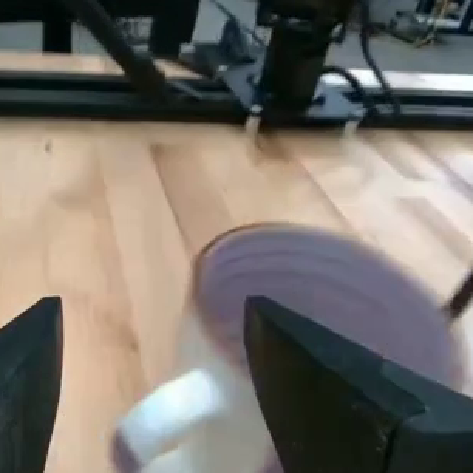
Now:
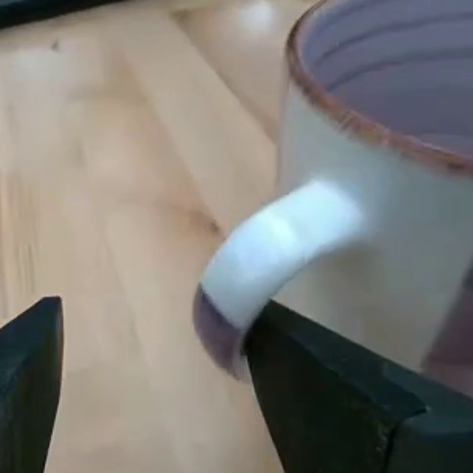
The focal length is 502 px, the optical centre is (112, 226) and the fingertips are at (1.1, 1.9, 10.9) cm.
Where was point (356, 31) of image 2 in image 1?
[263, 250]
